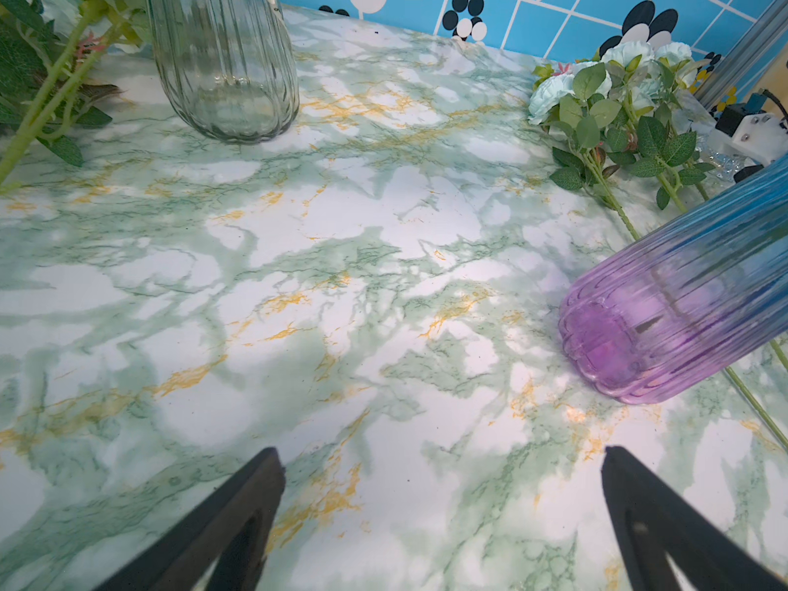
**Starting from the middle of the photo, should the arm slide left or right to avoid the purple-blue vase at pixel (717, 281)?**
left

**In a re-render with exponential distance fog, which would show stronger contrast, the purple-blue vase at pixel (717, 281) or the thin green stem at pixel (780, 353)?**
the purple-blue vase

